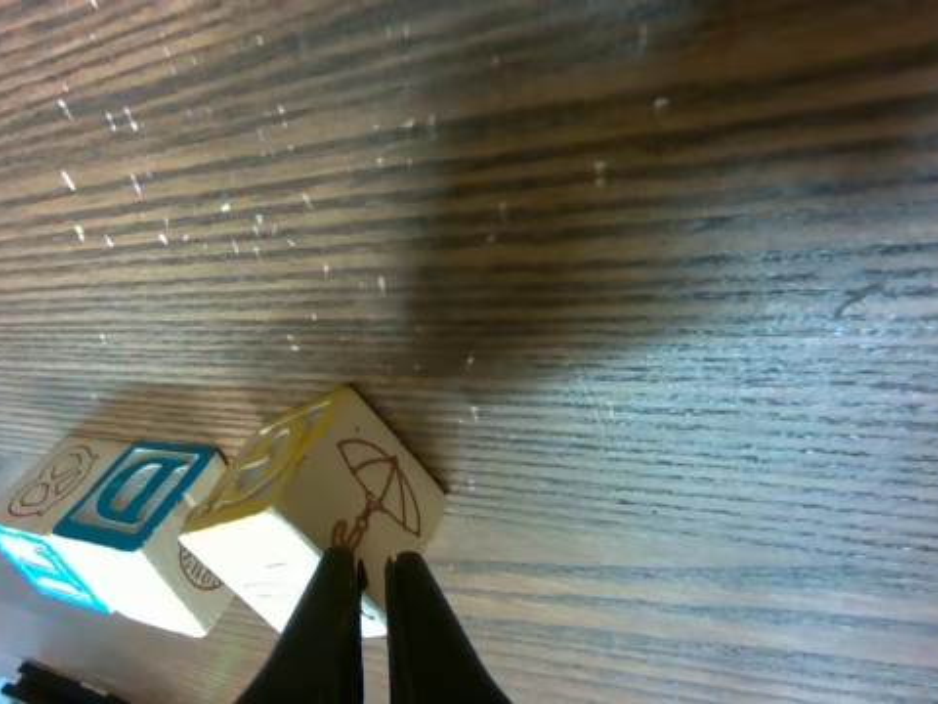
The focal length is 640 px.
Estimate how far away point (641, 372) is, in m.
0.089
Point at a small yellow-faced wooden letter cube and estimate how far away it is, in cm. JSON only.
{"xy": [325, 485], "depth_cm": 10.3}
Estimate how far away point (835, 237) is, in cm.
6.8
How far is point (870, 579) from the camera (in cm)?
9.5
